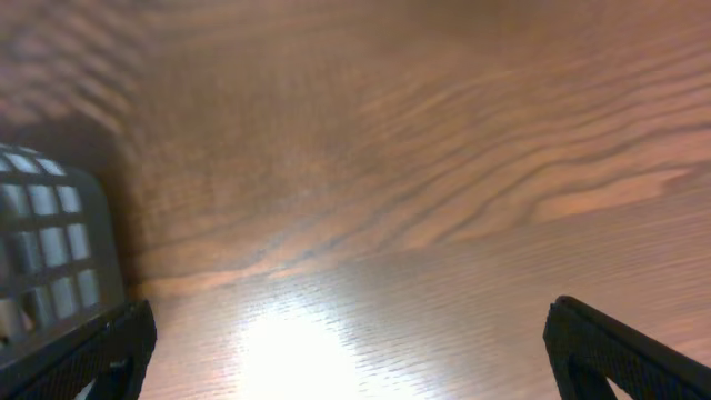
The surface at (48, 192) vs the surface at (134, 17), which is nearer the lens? the surface at (48, 192)
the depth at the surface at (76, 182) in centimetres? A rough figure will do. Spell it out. twenty-seven centimetres
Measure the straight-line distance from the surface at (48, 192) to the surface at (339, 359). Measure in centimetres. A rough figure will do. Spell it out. twenty-five centimetres
